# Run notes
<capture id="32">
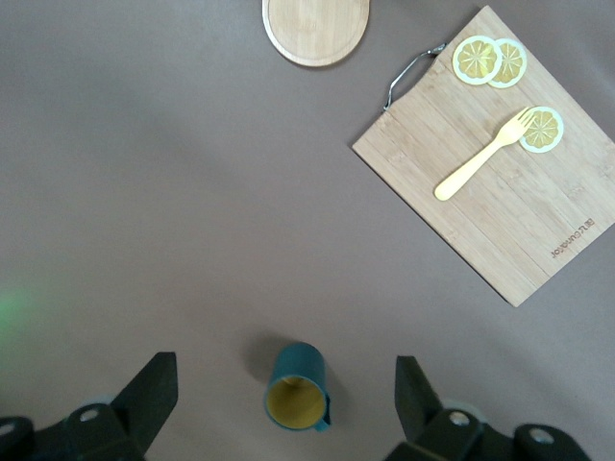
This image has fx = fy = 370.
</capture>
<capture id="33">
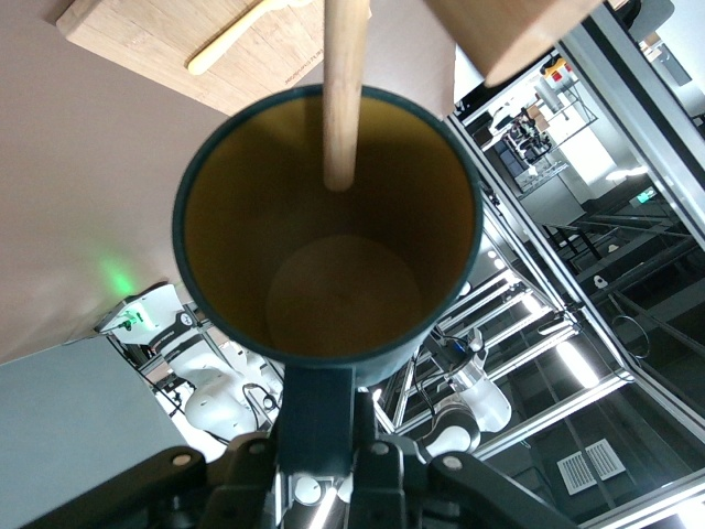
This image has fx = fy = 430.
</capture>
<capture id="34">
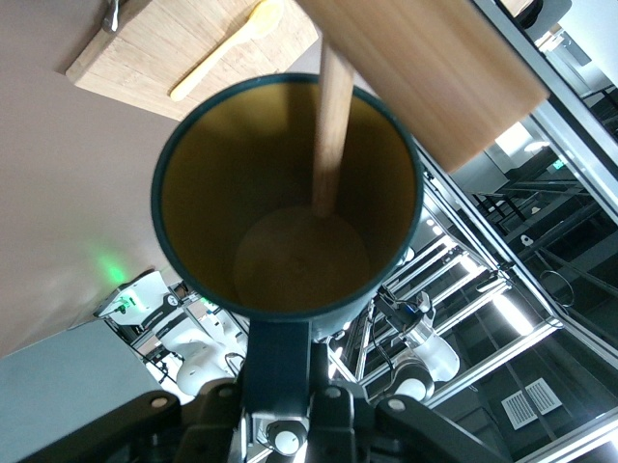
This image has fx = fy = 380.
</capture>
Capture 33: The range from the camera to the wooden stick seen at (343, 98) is 0.11 meters.
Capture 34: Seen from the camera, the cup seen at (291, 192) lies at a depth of 0.18 meters.
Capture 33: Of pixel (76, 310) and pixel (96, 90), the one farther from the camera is pixel (76, 310).
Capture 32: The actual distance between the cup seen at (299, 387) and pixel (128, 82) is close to 0.50 meters.
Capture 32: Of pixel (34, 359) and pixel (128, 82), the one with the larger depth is pixel (34, 359).
